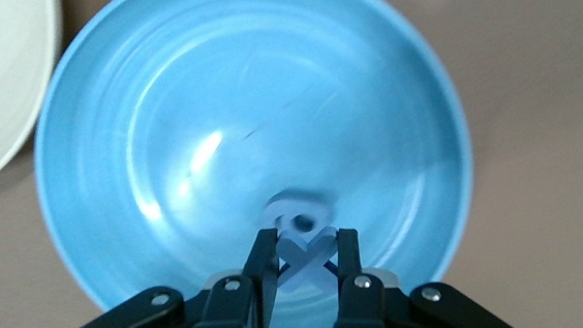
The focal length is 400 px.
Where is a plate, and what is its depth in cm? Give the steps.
Pixel: (238, 82)
Edges: (36, 140), (462, 114)
Apparent size = √((462 - 36)² + (140 - 114)²) = 427 px
Physical size ≈ 19.2 cm
Distance from the camera = focal length × physical size / apparent size = 400 × 19.2 / 427 = 18.0 cm
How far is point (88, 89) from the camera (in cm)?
18.6
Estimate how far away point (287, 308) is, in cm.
21.7
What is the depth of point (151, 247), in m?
0.212
